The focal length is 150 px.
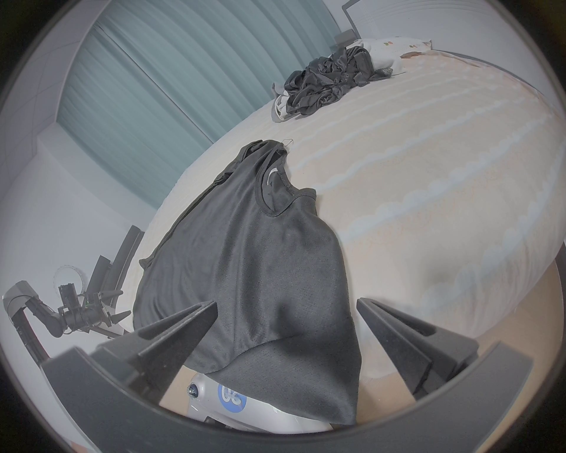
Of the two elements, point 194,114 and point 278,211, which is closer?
point 278,211

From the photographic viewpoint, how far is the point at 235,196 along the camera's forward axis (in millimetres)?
277

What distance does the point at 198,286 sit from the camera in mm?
201

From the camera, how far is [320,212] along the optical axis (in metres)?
0.161

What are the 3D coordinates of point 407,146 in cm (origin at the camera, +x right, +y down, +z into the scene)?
(15.1, -9.7, 13.9)

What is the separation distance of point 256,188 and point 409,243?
9.02 inches

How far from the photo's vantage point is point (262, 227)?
0.624 feet

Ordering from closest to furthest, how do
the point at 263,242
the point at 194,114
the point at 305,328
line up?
the point at 305,328 → the point at 263,242 → the point at 194,114

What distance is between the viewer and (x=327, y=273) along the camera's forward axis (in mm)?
115

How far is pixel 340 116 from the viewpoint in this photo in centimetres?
26.0

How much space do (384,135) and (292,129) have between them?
0.778 feet

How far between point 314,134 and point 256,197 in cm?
17.4

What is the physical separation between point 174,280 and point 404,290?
34.0cm

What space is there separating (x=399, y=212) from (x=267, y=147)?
0.931ft

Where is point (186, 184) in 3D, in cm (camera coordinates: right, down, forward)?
(-55.8, -24.6, 78.1)

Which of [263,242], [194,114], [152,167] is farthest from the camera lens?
[152,167]

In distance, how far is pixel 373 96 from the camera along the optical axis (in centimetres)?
24.3

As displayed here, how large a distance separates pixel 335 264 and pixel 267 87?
1.697m

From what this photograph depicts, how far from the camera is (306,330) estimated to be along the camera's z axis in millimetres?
96

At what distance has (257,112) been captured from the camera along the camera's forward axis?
0.922m

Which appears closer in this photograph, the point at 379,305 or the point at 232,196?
the point at 379,305

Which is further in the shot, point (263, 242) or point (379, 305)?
point (263, 242)

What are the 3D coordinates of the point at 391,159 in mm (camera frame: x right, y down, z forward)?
(125, -77, 143)
